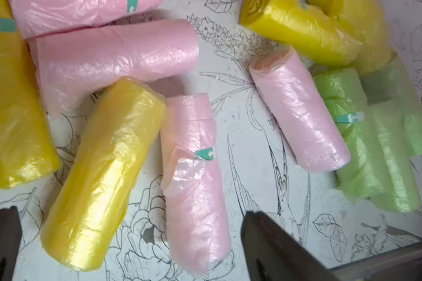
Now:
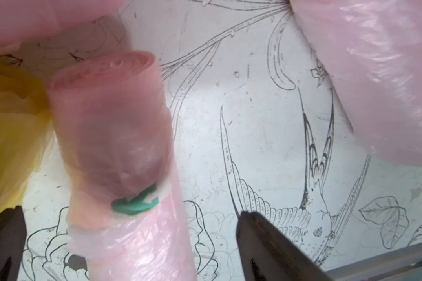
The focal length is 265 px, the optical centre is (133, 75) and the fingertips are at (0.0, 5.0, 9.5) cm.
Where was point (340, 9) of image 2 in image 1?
[275, 81]
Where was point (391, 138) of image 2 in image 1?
[312, 153]
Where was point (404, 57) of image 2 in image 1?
[304, 104]
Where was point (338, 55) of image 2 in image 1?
[278, 104]
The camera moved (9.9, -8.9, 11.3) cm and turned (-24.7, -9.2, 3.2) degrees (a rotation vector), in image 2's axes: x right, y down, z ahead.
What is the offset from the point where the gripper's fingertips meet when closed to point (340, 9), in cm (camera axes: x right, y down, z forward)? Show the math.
Match in image 1: (275, 81)
Lens distortion: small, but non-square pixels can throw off triangulation
Estimated depth ~ 11.8 cm
Right of the camera ~ 9.3 cm
Down from the camera ~ -2.8 cm
From the fingertips = (right, down, depth) - fingertips = (9.3, -2.8, 11.8) - (0.0, 5.0, 9.5) = (9.3, -7.8, 2.3) cm
Is that point where the fingertips would close? no
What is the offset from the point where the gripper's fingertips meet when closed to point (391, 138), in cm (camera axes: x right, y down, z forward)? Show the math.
Match in image 1: (312, 153)
Lens distortion: small
Without the rotation = (312, 153) rotated by (24.7, 9.2, -3.2) degrees = (378, 26)
Shift in y = 26 - 138 = -112 px
Pixels from centre = 26 - 75 = -49 px
Depth = (focal length * move down - pixels from centre * move ahead) / shift = (265 * (-8.9) - (-49) * 11.3) / (-112) = (-2358.5 - (-553.7)) / (-112) = -1804.8 / (-112) = 16.1 cm
Right of the camera ~ 15.8 cm
Down from the camera ~ 3.6 cm
From the fingertips = (right, down, depth) - fingertips = (15.8, 3.6, 16.1) - (0.0, 5.0, 9.5) = (15.8, -1.4, 6.6) cm
Is that point where the fingertips would close? no
